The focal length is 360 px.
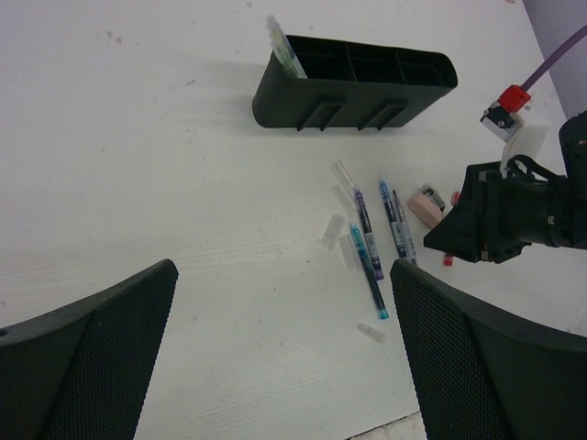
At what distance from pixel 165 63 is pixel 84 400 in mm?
398

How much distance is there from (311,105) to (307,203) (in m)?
0.110

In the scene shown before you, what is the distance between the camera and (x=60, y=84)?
35.1 centimetres

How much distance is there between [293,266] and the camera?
0.396 m

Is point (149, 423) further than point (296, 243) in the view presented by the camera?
No

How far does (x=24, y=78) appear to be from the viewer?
1.115 ft

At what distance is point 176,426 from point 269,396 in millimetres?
88

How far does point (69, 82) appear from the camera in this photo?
0.355 meters

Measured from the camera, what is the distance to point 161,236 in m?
0.351

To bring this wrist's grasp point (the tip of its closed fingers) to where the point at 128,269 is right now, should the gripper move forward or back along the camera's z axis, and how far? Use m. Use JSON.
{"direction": "forward", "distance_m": 0.184}

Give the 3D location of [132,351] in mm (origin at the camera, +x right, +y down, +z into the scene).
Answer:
(-52, 40, 111)

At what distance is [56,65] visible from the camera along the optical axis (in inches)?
13.95

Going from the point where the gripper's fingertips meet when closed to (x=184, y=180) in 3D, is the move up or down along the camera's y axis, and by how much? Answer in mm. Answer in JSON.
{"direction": "up", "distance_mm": 69}

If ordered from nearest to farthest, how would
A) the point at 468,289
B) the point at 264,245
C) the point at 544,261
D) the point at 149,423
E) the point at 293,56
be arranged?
the point at 149,423, the point at 293,56, the point at 264,245, the point at 468,289, the point at 544,261

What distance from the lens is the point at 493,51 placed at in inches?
26.12

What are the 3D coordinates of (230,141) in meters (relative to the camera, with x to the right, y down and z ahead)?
(-0.078, -0.092, 0.406)

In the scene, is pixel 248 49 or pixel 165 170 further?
pixel 248 49

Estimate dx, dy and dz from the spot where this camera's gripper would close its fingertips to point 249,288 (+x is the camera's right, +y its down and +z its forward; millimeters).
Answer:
(-44, 43, 222)

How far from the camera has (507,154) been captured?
1.111ft

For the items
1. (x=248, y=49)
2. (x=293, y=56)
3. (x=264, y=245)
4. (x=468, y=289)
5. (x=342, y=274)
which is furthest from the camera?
(x=468, y=289)

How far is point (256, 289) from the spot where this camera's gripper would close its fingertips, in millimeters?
232

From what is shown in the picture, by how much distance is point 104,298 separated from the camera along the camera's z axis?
99 millimetres

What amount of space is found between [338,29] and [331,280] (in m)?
0.365

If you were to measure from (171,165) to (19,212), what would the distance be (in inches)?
5.45

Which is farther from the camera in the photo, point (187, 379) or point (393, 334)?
point (393, 334)

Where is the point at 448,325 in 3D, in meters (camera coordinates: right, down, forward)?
(0.040, 0.028, 0.096)

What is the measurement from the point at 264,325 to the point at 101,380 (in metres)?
0.281
